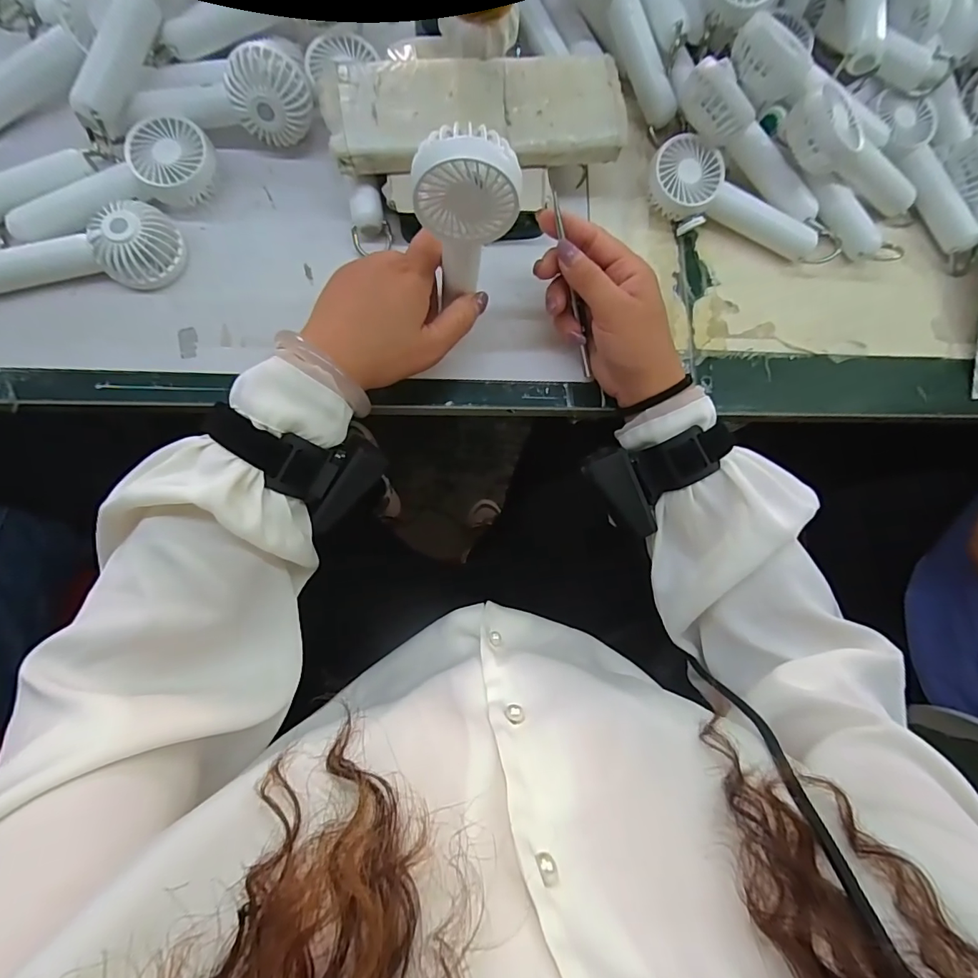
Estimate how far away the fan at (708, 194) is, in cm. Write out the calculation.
Edges: (659, 147), (798, 262)
Actual size ≈ 14.8 cm
Apparent size = √((798 − 659)² + (262 − 147)²) = 180 px
Focal length ≈ 470 px
Depth = focal length × actual size / apparent size = 470 × 14.8 / 180 = 38.6 cm
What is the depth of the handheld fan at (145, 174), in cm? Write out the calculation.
Edges: (5, 217), (216, 170)
Actual size ≈ 15.9 cm
Apparent size = √((216 − 5)² + (217 − 170)²) = 216 px
Depth = focal length × actual size / apparent size = 470 × 15.9 / 216 = 34.6 cm
